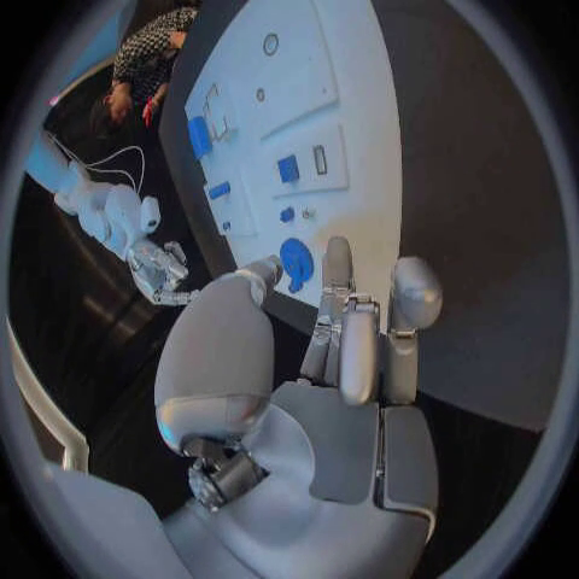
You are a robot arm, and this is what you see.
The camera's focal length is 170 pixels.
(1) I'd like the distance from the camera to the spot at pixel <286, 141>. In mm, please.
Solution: Close to 160 mm.
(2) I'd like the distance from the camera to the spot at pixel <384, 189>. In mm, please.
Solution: Close to 127 mm.
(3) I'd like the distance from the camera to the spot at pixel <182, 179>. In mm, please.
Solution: Close to 431 mm.
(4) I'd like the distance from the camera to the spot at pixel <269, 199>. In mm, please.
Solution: Close to 231 mm.
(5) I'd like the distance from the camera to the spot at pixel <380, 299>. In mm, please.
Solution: Close to 189 mm.
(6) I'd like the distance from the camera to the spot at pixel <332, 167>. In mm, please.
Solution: Close to 143 mm.
